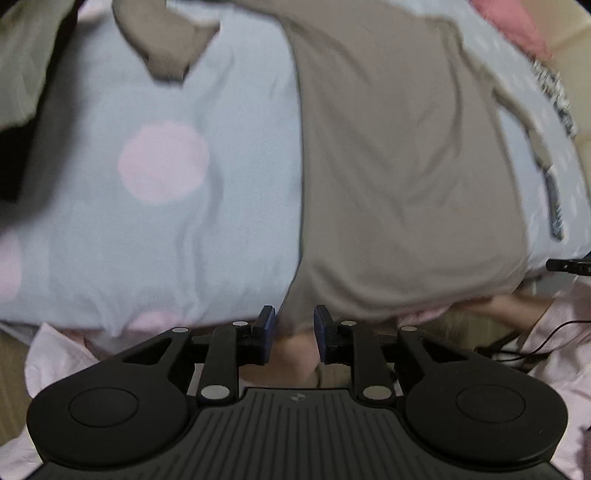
### Is it the spot at pixel (240, 28) or the spot at pixel (83, 339) that's farther from the camera?
A. the spot at pixel (240, 28)
B. the spot at pixel (83, 339)
A

### What depth would a depth sensor at the camera report for the spot at pixel (396, 61)?
A. 11.4 in
B. 5.8 in
A

### What's the camera depth reading for the spot at pixel (92, 109)?
A. 6.6 in
B. 21.8 in
C. 3.6 in
D. 12.0 in
A

### Let me know whether the spot at pixel (160, 71) is farther from the camera than 18 in.
A. Yes
B. No
B

### How far away from the viewer does the spot at pixel (137, 307) sit?
A. 0.8 in
B. 3.4 in
C. 6.7 in
D. 1.7 in
C

### How far is the spot at pixel (142, 279) from me, looking through this camera?
A. 3.2 in
B. 1.5 in
C. 6.8 in
D. 0.7 in
C

